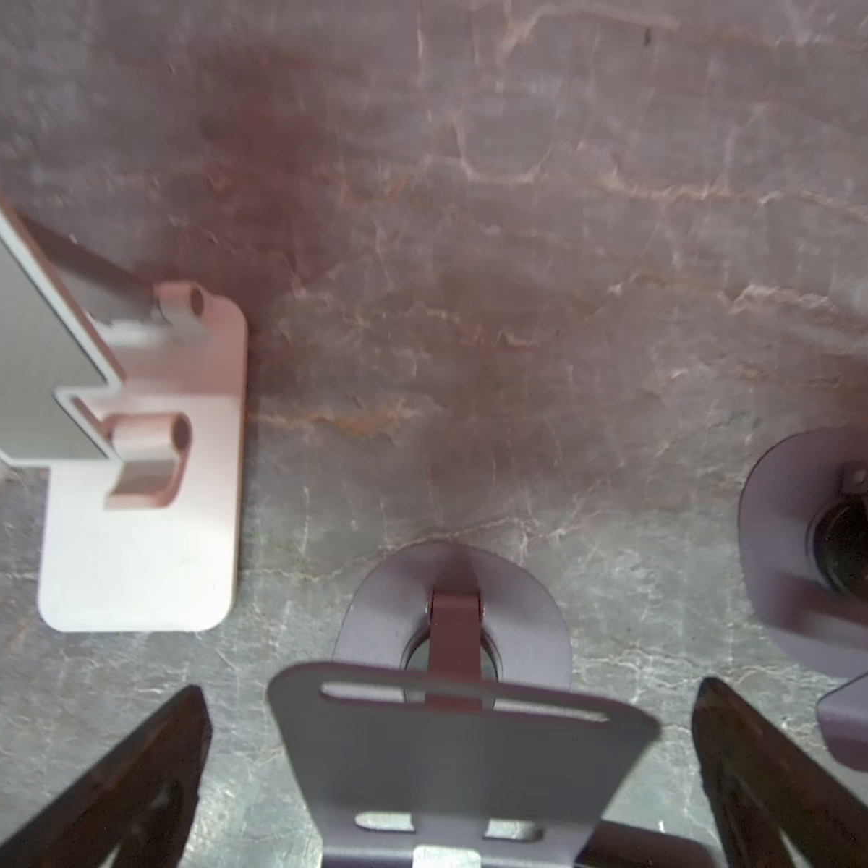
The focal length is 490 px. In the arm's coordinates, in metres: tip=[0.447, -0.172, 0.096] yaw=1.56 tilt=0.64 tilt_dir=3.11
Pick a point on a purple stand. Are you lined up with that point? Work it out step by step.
Purple stand: pixel (460, 759)
Going straight down, the gripper lands at: (451, 705)
Offset right in the image: about 0.001 m
Offset up in the image: about -0.003 m
Image right, in the arm's axes = (cos(yaw), sin(yaw)) = (cos(1.56), sin(1.56)) = (0.011, 1.000)
Image up, in the arm's axes = (-sin(yaw), cos(yaw)) = (-1.000, 0.011)
Move = offset right * image right + offset up * image up = 0.001 * (0.011, 1.000) + (-0.003) * (-1.000, 0.011) = (0.003, 0.001) m
New position = tip + move = (0.447, -0.172) + (0.003, 0.001) = (0.450, -0.171) m
Distance to move = sqrt(0.003^2 + 0.001^2) = 0.003 m
Lined up (within 0.02 m)? 0.003 < 0.02, so yes
